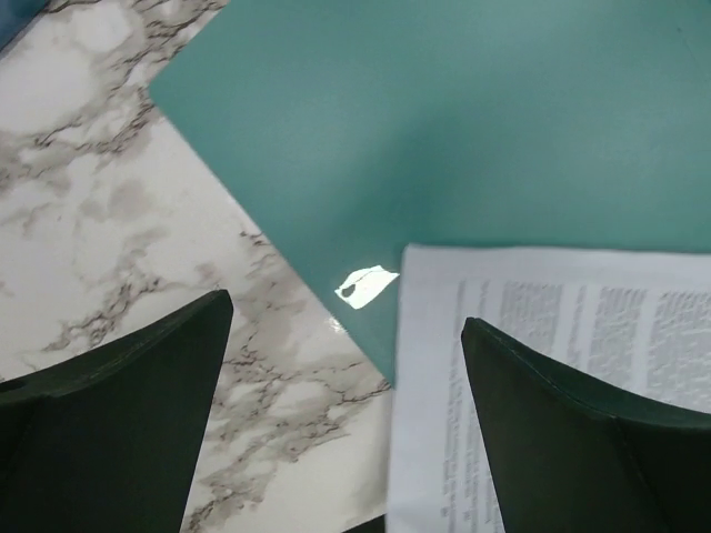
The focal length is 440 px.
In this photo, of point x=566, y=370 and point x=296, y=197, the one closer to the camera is point x=566, y=370.
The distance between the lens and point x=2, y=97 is 24.3 centimetres.
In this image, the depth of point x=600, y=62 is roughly 22.0 centimetres.
